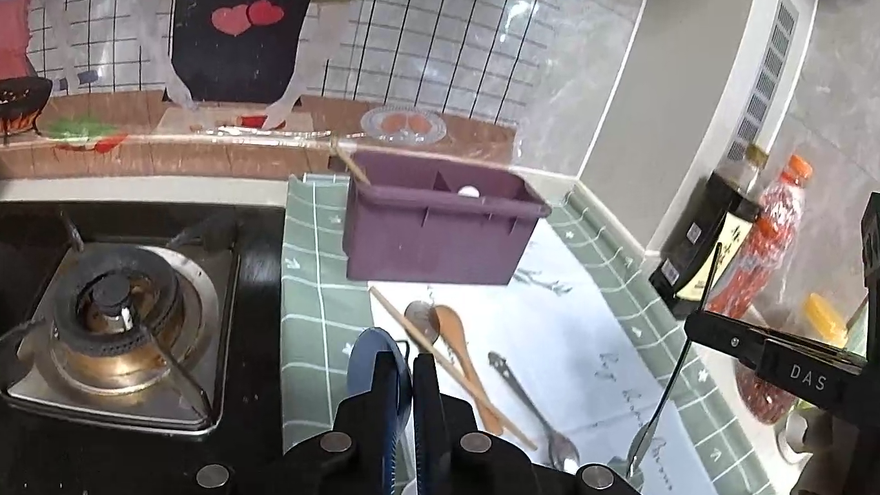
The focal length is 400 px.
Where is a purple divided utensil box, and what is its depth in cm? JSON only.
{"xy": [438, 228], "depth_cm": 36.7}
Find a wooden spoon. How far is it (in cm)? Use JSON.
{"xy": [461, 344], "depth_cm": 35.2}
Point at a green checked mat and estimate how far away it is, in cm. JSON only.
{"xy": [323, 338], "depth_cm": 31.8}
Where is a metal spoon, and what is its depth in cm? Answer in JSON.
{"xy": [530, 410], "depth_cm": 31.0}
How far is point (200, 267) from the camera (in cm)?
34.0
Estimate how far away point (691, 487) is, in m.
0.255
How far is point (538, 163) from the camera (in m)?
0.592
